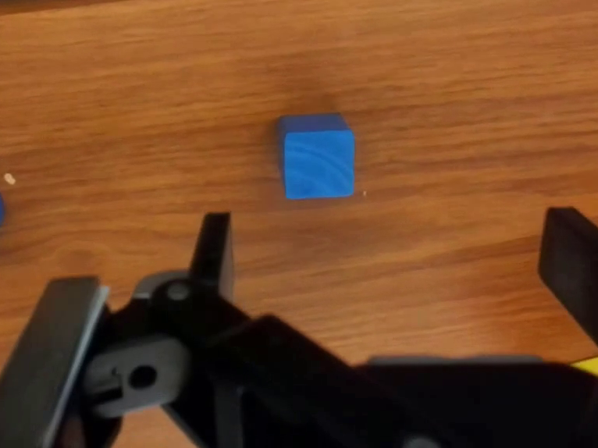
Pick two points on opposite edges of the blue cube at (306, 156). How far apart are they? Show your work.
True span ≈ 3.0 cm
Edges: (279, 158), (353, 154)
Span in the image = √((353 − 279)² + (158 − 154)²) = 74 px
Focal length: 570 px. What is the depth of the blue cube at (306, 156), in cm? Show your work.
Distance from the camera = focal length × true span / span in the image = 570 × 3.0 / 74 = 23.1 cm
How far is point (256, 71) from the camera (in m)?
0.258
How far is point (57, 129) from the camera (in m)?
0.260
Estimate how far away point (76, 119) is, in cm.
25.9
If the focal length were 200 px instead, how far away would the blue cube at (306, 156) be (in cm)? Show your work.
Distance from the camera = focal length × true span / span in the image = 200 × 3.0 / 74 = 8.1 cm
